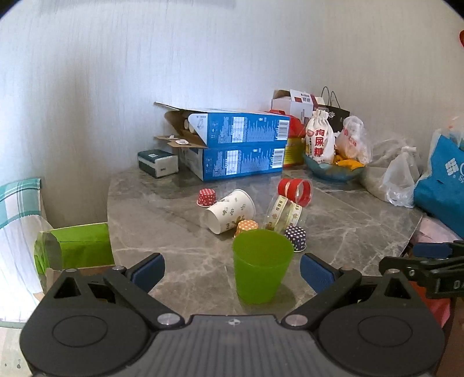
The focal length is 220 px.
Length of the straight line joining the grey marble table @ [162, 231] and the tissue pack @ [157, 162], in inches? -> approximately 12.0 in
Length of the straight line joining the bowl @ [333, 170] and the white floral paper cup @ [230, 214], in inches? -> approximately 17.4 in
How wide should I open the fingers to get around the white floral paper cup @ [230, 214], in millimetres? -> approximately 54 mm
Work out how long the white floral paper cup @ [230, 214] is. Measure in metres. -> approximately 0.100 m
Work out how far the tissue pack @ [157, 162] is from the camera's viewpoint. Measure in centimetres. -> approximately 63.1 cm
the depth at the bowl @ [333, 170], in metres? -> approximately 0.647 m
